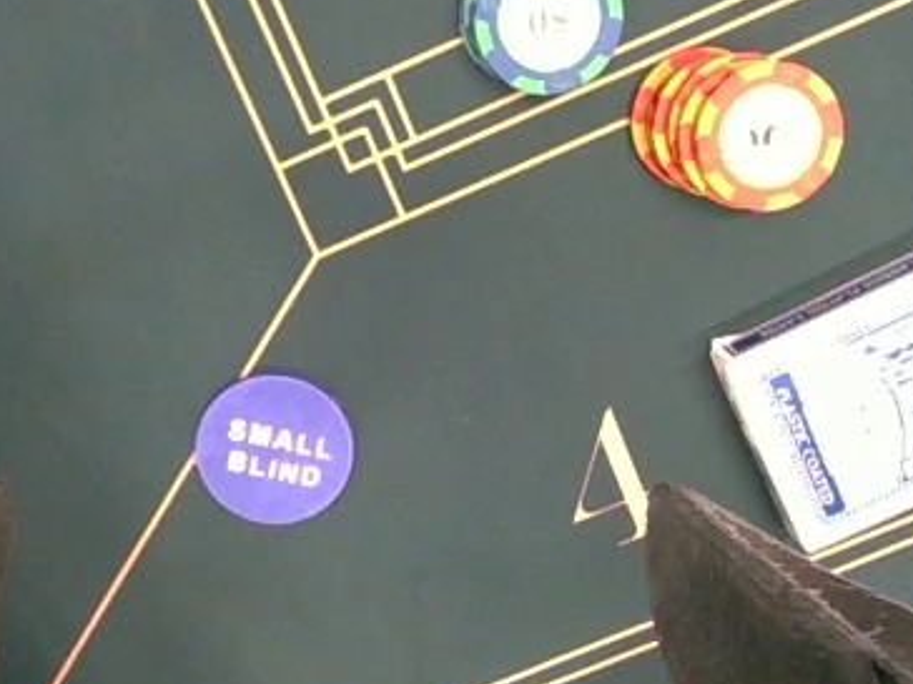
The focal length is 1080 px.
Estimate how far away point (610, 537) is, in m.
0.337
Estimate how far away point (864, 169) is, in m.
0.311
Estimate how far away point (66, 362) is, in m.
0.322
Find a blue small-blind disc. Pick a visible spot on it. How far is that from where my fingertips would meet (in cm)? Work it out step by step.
Where the fingertips would meet: at (327, 507), depth ≈ 14.8 cm
Blue small-blind disc: at (274, 447), depth ≈ 32.6 cm
Ahead = object depth − fingertip depth = 32.6 − 14.8 = 17.8 cm
Right of the fingertips ≈ -2.6 cm
Down from the fingertips ≈ 1.1 cm
Straight-line distance = √(ahead² + right² + down²) = √(17.8² + (-2.6)² + 1.1²) = 18.0 cm
